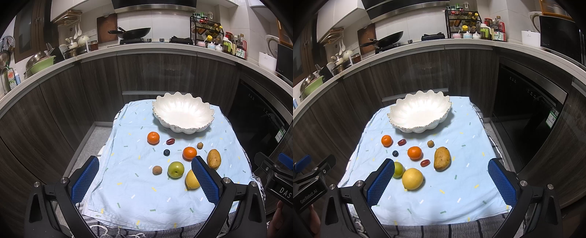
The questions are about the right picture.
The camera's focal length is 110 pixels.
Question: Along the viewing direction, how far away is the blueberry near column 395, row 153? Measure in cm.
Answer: 36.1

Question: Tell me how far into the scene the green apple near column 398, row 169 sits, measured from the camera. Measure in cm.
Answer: 28.6

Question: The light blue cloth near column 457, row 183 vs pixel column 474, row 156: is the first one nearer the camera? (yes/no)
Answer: Yes.

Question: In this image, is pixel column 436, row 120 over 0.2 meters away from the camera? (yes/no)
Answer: Yes.

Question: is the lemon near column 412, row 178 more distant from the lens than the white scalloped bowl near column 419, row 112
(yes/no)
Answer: No.

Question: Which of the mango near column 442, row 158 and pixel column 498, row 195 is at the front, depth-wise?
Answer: pixel column 498, row 195

